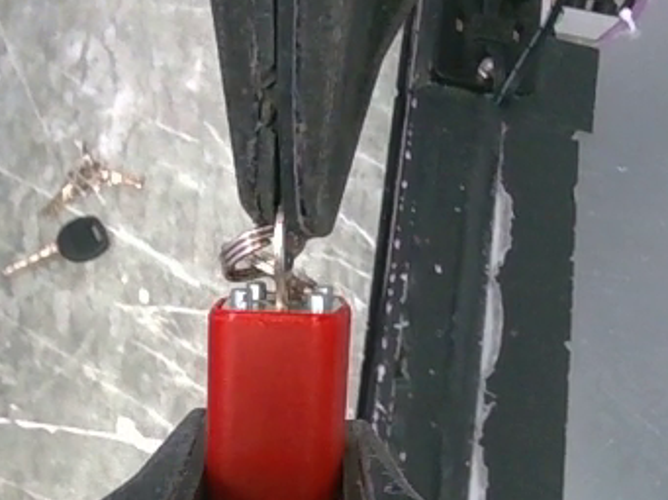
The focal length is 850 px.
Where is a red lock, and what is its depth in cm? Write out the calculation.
Position in the image: (275, 418)
Opposite edges: (208, 411), (345, 417)
Apparent span = √((345 - 208)² + (417 - 411)²) = 137 px
Actual span ≈ 1.8 cm
Depth = focal length · actual span / apparent span = 850 · 1.8 / 137 = 11.2 cm
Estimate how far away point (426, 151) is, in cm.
54.6
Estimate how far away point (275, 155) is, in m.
0.114
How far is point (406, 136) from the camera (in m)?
0.547
